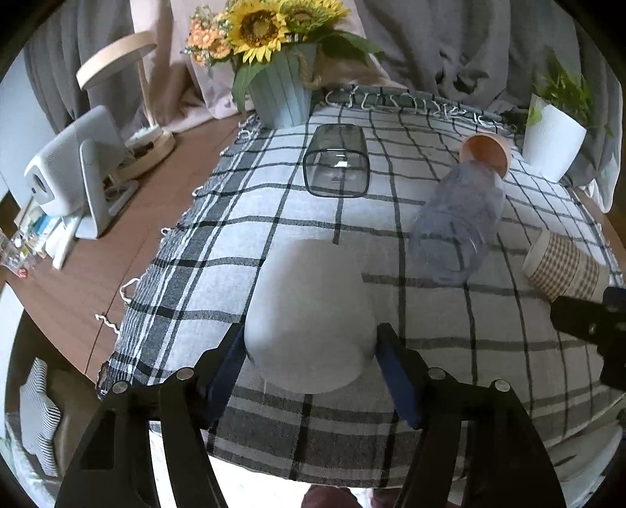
the white cup at (309, 313) distance to camera (millimetres) = 92
Distance (the checked tablecloth at (219, 250), point (328, 209)) (millimetres) = 115
point (465, 242) z-depth (millimetres) = 138
the sunflower vase at (280, 94) compared to the checked tablecloth at (219, 250), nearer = checked tablecloth
Euclidean distance point (465, 242) to the white cup at (309, 313) (millimetres) = 119
distance from camera to point (328, 209) (millimetres) = 239
depth of point (457, 270) (millimetres) = 158
depth at point (200, 194) (millimetres) = 281
